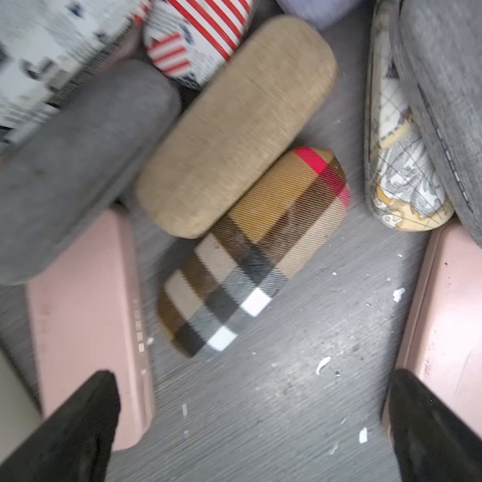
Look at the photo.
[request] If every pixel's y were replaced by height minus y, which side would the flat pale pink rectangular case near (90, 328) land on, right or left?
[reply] left
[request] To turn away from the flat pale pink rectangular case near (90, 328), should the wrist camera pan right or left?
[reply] right
